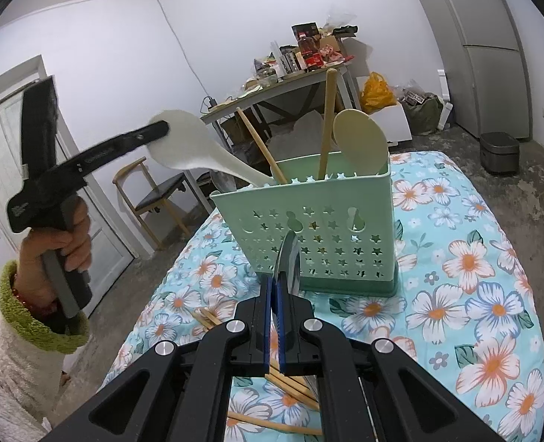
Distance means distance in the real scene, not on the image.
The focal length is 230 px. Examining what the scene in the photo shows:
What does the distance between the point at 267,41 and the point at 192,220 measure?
6.150 feet

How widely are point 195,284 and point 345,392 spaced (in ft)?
1.07

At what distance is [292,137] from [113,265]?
1.78 metres

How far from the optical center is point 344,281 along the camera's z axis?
0.24 metres

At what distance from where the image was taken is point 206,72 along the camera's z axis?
217.0 cm

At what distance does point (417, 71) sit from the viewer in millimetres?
1406

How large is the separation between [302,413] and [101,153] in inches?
10.79

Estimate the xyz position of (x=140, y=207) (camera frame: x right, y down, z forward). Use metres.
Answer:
(-0.959, -0.099, 1.475)

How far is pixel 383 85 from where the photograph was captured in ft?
4.79

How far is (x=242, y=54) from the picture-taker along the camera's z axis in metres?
1.91

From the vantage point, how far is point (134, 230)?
62.93 inches

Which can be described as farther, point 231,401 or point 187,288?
point 187,288

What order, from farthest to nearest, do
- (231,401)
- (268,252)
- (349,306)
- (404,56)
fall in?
(404,56) > (268,252) > (349,306) > (231,401)

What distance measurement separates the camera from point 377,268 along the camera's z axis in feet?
0.68

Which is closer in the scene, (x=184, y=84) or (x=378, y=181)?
(x=378, y=181)

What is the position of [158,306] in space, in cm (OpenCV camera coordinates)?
(-18.5, 13.8, 32.3)

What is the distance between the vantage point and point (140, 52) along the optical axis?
5.121 feet

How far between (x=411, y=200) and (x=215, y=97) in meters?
2.64

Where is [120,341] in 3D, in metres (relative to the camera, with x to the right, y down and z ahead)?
(-0.895, 0.709, 1.001)

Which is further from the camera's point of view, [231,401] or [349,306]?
[349,306]

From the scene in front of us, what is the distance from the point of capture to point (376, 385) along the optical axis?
0.180 ft

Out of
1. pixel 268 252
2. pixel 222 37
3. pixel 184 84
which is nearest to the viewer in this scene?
pixel 268 252

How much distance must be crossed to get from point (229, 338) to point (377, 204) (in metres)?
0.14
